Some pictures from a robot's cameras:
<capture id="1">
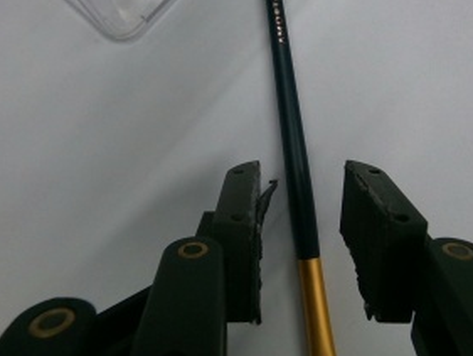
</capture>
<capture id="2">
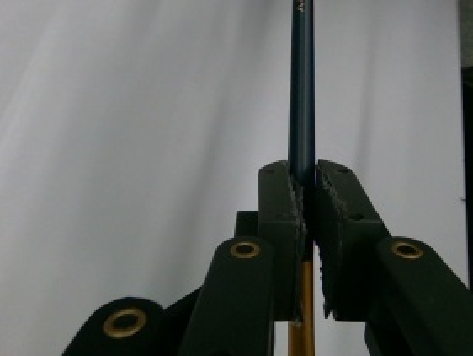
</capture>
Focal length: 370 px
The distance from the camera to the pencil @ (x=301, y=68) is 3.6 in.
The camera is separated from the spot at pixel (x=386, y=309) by 2.5 in.
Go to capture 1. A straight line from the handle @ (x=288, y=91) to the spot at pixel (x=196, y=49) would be 1.4 in long.
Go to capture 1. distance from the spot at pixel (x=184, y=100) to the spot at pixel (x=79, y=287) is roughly 2.8 in
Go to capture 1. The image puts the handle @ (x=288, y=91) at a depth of 4.8 in.
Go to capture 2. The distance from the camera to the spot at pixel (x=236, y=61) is 9.3 in.
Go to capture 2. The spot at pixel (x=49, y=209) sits 8.3 in from the camera.
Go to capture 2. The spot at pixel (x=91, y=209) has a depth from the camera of 8.2 in.
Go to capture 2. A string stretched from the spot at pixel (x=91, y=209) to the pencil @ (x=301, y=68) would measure 6.2 in.
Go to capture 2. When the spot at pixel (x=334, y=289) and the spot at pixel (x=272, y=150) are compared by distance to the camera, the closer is the spot at pixel (x=334, y=289).
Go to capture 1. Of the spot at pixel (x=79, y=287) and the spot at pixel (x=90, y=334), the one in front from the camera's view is the spot at pixel (x=90, y=334).
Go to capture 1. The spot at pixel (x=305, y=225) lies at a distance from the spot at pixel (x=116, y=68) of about 3.3 in.
